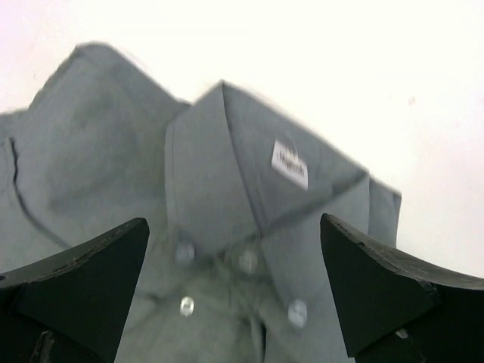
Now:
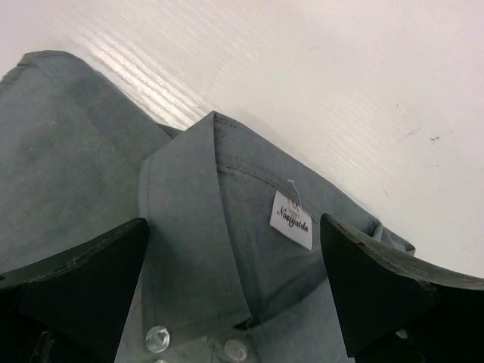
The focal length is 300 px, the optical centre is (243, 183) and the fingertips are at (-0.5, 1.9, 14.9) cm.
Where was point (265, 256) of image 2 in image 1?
[268, 190]
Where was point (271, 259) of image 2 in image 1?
[274, 192]
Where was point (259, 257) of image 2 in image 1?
[264, 191]
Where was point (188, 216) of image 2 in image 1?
[205, 166]
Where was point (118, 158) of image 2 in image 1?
[148, 124]
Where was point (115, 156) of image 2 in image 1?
[145, 123]
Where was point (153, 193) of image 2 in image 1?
[176, 151]
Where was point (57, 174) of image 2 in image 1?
[101, 136]
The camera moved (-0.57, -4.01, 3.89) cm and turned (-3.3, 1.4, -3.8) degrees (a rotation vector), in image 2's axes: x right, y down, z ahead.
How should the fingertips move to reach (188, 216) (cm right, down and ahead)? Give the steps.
In image 1: (205, 166)
Lens distortion: small
Corrected for the turn = (205, 166) rotated by (3.3, -1.4, 3.8) degrees = (199, 146)
Parallax in y = 146 - 216 = -70 px
Pixels from centre = 146 - 183 = -37 px
Depth = (focal length × move down - pixels from centre × move ahead) / parallax = (300 × (-4.01) - (-37) × 3.89) / (-70) = (-1203 - (-143.93)) / (-70) = -1059.07 / (-70) = 15.1 cm
Right of the camera = (x - centre x) × depth / focal length = (188 - 243) × 15.1 / 300 = -2.8 cm
Down from the camera = (y - centre y) × depth / focal length = (216 - 183) × 15.1 / 300 = 1.7 cm
Offset = (right, down, depth) - fingertips = (-2.8, 1.7, 15.1) - (-0.5, 1.9, 14.9) = (-2.3, -0.2, 0.2) cm
If I closed now, would that point be between the fingertips? maybe
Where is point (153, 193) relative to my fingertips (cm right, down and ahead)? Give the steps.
In image 1: (176, 151)
Lens distortion: small
Corrected for the turn = (176, 151) rotated by (3.3, -1.4, 3.8) degrees = (171, 128)
Parallax in y = 128 - 193 = -65 px
Pixels from centre = 128 - 183 = -55 px
Depth = (focal length × move down - pixels from centre × move ahead) / parallax = (300 × (-4.01) - (-55) × 3.89) / (-65) = (-1203 - (-213.95)) / (-65) = -989.05 / (-65) = 15.2 cm
Right of the camera = (x - centre x) × depth / focal length = (153 - 243) × 15.2 / 300 = -4.6 cm
Down from the camera = (y - centre y) × depth / focal length = (193 - 183) × 15.2 / 300 = 0.5 cm
Offset = (right, down, depth) - fingertips = (-4.6, 0.5, 15.2) - (-0.5, 1.9, 14.9) = (-4.1, -1.4, 0.3) cm
If I closed now, would that point be between the fingertips? maybe
